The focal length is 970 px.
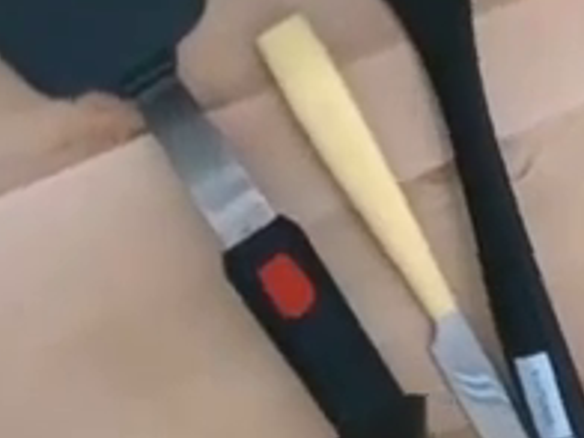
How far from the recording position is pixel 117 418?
0.317 m

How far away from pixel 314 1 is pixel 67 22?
0.076 m

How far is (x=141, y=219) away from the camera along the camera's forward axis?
1.039ft

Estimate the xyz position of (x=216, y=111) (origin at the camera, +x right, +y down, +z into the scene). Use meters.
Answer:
(-0.023, -0.034, 0.318)

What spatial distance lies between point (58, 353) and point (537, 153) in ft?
0.561

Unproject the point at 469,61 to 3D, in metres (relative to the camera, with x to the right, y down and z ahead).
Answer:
(0.059, -0.052, 0.316)

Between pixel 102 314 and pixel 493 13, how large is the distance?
0.532 ft

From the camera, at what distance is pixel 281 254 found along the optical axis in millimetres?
295

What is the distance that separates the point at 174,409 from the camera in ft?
1.048

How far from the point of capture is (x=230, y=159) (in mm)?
315

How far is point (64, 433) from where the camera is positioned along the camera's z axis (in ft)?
1.037

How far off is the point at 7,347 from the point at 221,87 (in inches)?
4.12

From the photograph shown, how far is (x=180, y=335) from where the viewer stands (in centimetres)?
31.9

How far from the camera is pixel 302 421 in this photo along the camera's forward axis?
1.061 ft

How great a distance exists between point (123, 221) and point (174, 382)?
5.4 cm

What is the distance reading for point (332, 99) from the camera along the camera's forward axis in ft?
1.029

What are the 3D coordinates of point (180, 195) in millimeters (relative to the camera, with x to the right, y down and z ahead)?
(-34, -7, 318)

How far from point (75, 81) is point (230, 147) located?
5.0cm
